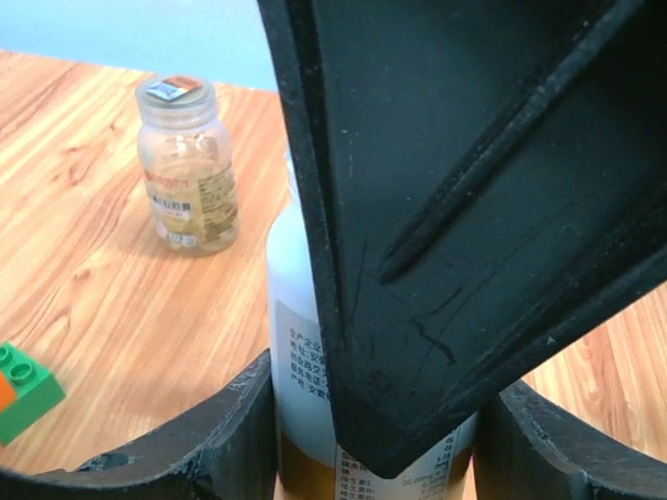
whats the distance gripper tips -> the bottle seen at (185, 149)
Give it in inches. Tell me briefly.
roughly 7.6 inches

